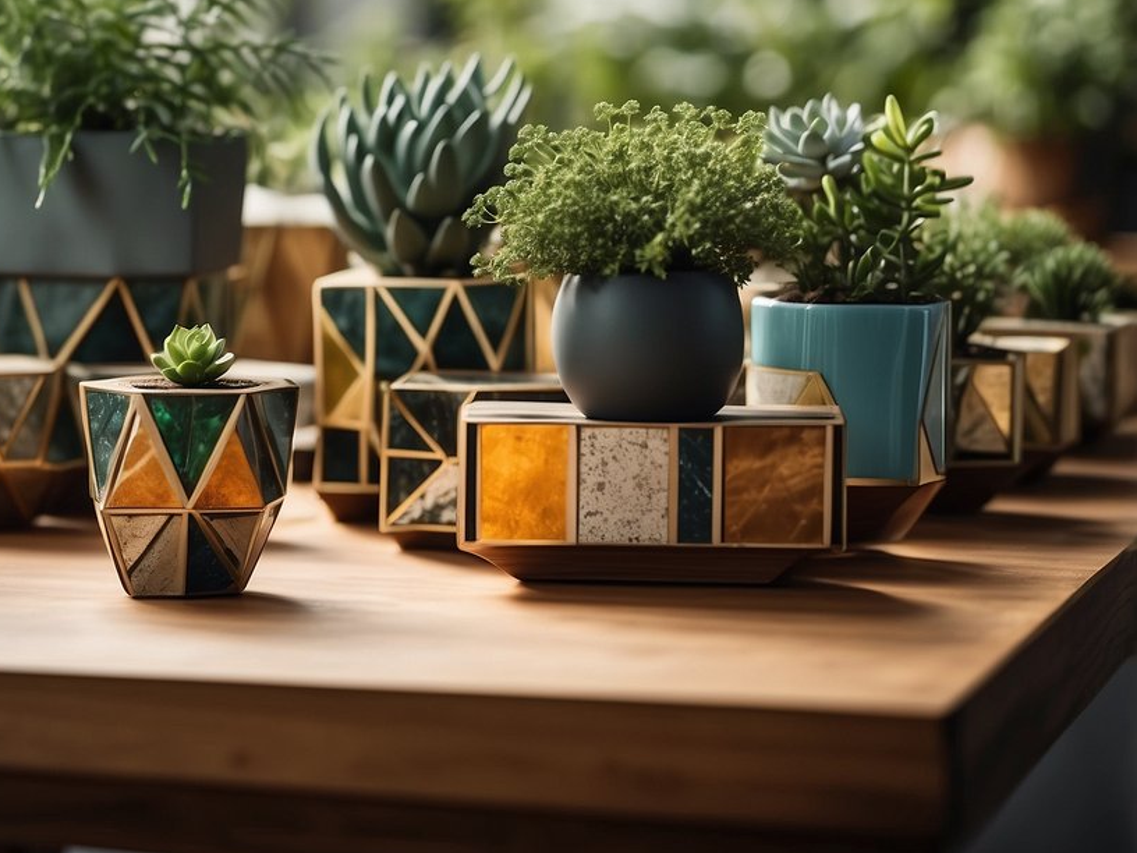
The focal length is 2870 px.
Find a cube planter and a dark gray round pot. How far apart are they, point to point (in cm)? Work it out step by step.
Cube planter: at (651, 492), depth ≈ 137.2 cm
Dark gray round pot: at (647, 346), depth ≈ 136.9 cm
Difference in the image plane ≈ 7.0 cm
Depth difference = 137.2 - 136.9 = 0.3 cm
Straight-line distance = sqrt(difference in the image plane^2 + depth difference^2) = sqrt(7.0^2 + 0.3^2) = 7.0 cm
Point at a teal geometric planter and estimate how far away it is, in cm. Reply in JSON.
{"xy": [867, 395], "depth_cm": 146.9}
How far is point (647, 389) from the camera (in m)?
1.374
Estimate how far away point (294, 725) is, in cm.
120.5
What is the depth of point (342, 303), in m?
1.620
